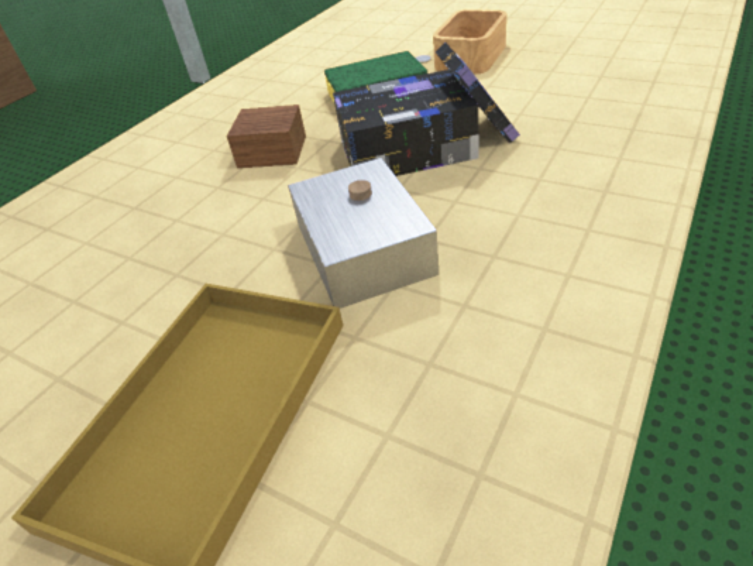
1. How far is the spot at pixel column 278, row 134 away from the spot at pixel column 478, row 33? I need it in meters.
0.298 meters
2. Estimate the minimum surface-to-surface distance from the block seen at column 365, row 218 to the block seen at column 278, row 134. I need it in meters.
0.086 meters
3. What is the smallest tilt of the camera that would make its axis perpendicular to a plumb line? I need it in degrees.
42°
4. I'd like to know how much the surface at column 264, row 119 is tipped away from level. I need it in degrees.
0°
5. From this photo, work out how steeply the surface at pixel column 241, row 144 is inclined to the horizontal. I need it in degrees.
90°
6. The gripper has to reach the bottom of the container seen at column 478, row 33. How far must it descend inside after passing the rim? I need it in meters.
0.029 meters
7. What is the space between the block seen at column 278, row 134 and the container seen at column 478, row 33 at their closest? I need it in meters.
0.171 meters
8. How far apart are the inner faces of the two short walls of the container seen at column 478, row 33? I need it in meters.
0.079 meters
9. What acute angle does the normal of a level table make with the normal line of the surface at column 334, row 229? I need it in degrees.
0°
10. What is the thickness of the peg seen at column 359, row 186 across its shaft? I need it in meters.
0.015 meters
